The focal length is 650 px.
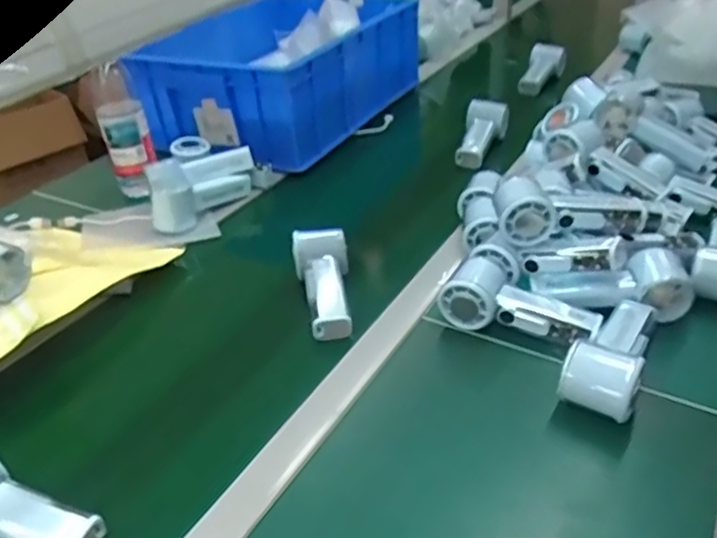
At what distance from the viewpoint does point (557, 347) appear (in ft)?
2.084

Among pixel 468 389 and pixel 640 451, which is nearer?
pixel 640 451

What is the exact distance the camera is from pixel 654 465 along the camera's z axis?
1.740ft

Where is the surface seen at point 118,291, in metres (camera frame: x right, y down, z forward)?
(-0.287, 0.027, 0.774)

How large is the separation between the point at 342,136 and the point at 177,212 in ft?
1.240

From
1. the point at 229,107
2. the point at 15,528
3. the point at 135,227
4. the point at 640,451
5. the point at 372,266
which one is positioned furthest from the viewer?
the point at 372,266

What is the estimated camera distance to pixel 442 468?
52.5cm

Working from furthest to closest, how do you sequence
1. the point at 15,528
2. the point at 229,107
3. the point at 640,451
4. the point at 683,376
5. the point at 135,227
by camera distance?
the point at 229,107, the point at 135,227, the point at 683,376, the point at 640,451, the point at 15,528

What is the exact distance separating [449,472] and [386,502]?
0.197ft

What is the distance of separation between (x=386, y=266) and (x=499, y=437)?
1.322 metres

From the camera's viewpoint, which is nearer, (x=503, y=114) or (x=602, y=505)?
(x=602, y=505)

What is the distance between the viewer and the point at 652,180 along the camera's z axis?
0.810 metres

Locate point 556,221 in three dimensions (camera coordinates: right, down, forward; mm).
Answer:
(209, -50, 687)

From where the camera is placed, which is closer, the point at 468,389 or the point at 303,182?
the point at 468,389

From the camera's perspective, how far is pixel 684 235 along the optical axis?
28.67 inches

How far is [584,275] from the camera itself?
66.1 centimetres

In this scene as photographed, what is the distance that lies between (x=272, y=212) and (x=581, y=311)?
55.1 cm

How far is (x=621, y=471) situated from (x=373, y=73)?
34.70 inches

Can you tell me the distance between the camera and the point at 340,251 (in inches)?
29.65

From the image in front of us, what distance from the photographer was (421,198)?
5.472 feet

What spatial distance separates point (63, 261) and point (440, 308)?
44.9cm

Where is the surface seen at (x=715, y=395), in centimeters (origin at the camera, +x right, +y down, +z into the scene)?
(31.6, 11.2, 57.5)

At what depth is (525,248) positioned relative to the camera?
687 mm
